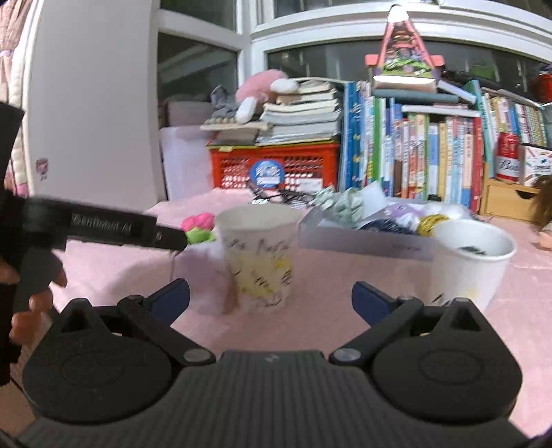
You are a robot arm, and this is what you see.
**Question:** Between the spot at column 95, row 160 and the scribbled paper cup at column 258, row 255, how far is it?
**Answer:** Best guess: 471 mm.

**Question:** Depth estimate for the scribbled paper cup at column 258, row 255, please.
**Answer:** It's roughly 204 mm from the lens.

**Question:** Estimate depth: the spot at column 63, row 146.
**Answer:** Looks like 377 mm.

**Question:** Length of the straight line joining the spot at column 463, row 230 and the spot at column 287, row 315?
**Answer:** It's about 179 mm.

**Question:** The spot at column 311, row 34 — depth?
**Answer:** 711 mm from the camera.

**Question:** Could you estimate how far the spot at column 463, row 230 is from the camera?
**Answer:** The depth is 181 mm.

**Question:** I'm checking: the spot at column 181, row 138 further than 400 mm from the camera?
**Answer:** Yes

